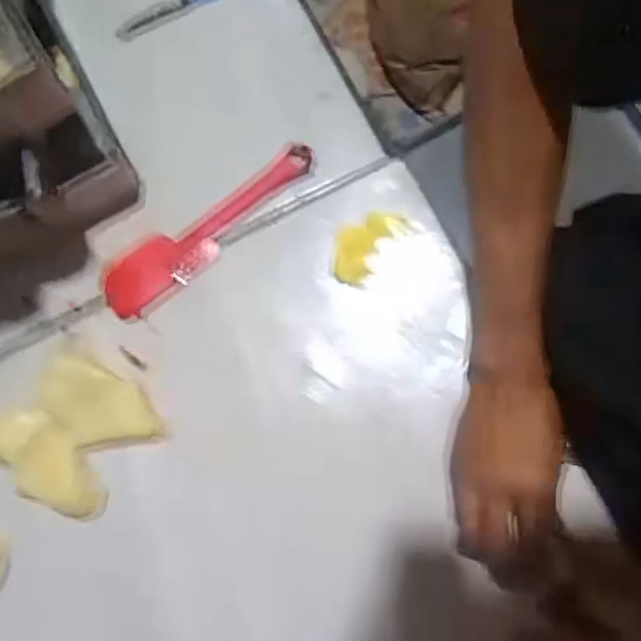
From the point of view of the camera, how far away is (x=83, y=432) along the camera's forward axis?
49.7cm

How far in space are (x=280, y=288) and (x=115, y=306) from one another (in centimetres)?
13.0

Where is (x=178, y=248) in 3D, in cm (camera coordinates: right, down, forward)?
(-11.3, -5.8, 52.0)

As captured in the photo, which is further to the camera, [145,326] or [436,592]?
[145,326]

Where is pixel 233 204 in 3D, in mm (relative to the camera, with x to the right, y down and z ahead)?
(-71, -95, 526)

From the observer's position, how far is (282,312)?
0.51 meters

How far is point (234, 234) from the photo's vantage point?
520mm

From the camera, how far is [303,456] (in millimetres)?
496

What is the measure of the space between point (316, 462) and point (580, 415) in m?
0.20

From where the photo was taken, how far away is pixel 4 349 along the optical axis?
0.53 metres

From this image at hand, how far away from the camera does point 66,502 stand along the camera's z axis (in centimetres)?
48.7

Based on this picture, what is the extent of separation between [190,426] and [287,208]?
0.19m

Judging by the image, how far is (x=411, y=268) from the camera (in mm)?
500

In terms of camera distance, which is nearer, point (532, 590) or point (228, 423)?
point (532, 590)

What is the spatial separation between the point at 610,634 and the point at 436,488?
14.6 centimetres

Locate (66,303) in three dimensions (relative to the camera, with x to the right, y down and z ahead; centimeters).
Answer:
(-20.2, -1.5, 52.5)

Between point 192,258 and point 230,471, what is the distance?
6.61 inches

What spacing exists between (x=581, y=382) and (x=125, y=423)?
1.128 feet

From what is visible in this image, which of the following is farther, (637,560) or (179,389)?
(179,389)

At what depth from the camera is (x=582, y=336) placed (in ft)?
1.55

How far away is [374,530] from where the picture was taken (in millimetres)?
478
